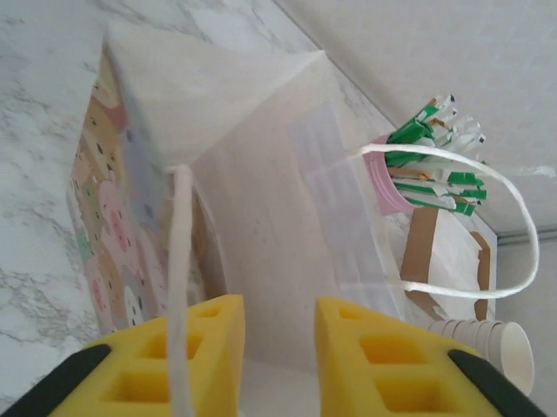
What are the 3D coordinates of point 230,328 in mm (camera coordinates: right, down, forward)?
(-10, 27, 75)

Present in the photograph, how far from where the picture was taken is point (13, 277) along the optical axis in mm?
297

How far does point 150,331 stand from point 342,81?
65.9 cm

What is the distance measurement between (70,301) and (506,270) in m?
1.016

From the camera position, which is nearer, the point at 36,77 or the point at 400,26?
the point at 36,77

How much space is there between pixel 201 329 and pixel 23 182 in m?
0.335

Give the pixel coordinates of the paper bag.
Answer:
(262, 173)

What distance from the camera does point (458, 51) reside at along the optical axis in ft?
1.891

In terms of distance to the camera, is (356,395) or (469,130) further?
(469,130)

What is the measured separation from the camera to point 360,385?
0.054 metres

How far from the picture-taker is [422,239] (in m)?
0.637

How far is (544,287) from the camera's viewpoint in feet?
2.725

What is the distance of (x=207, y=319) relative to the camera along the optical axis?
76mm

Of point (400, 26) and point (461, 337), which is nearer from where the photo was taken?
point (461, 337)

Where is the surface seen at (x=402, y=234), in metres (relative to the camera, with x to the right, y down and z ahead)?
(0.245, 0.053, 0.660)

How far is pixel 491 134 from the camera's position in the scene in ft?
2.269

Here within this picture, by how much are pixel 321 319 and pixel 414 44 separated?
64.2cm

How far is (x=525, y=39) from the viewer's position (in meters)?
0.527
